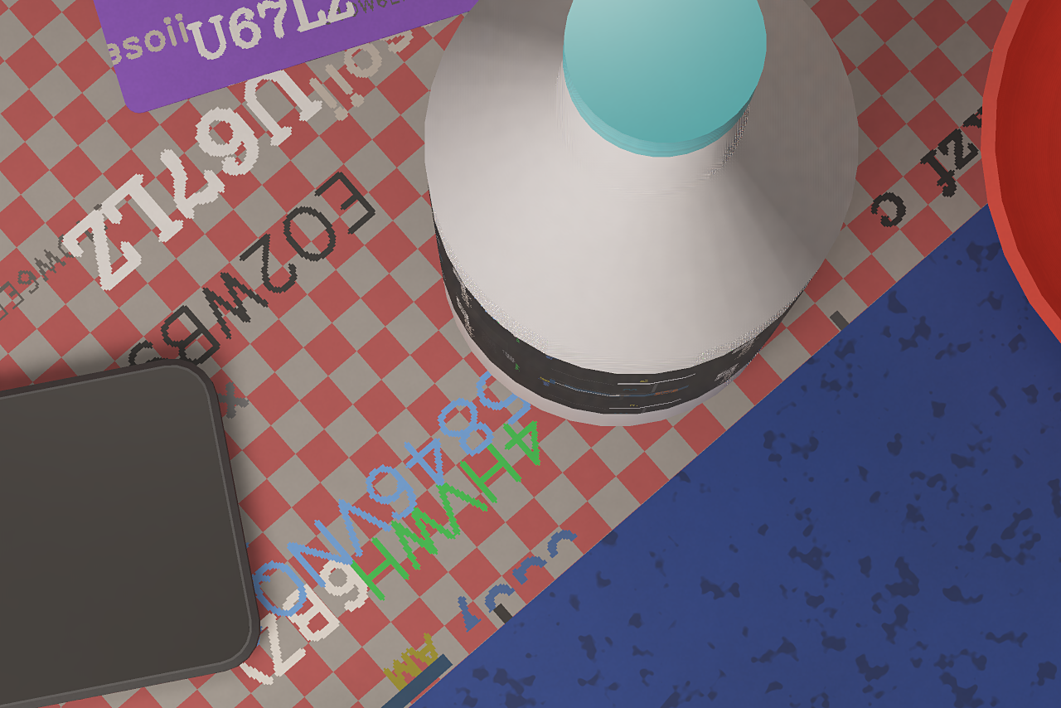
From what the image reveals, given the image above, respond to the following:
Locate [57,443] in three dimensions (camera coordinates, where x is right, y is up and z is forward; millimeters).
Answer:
(-102, -19, 928)

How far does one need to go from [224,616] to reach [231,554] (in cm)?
1.3

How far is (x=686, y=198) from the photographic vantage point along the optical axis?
2.311 ft

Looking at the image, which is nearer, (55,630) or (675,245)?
(675,245)

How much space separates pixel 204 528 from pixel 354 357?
5.0 cm

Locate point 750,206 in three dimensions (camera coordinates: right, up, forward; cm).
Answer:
(3.7, 2.4, 71.9)

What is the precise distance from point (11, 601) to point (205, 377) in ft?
0.208

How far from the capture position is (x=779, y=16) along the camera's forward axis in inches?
29.08

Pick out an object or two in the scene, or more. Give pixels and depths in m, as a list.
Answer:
- bottle (634, 191): 0.697 m

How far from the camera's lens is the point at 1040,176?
3.038ft

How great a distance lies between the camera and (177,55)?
0.942 m

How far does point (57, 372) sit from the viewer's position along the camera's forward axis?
938 mm

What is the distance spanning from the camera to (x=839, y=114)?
2.448ft

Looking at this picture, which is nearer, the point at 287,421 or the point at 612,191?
the point at 612,191

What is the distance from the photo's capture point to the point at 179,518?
3.041 feet

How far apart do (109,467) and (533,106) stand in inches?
9.59

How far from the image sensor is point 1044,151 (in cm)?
92.8
